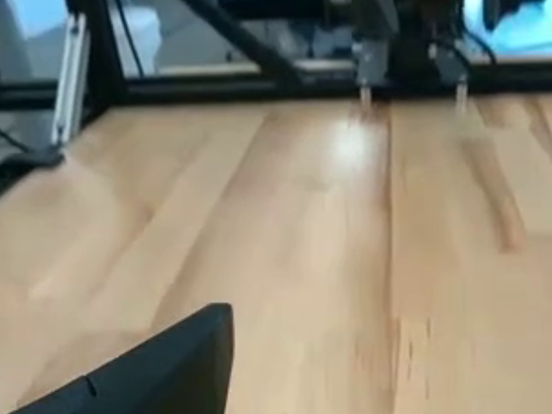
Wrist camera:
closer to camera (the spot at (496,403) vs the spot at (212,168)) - The spot at (496,403).
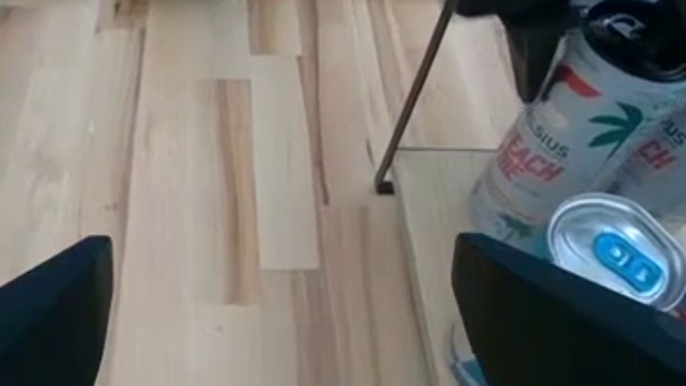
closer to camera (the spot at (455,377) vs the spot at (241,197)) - The spot at (455,377).
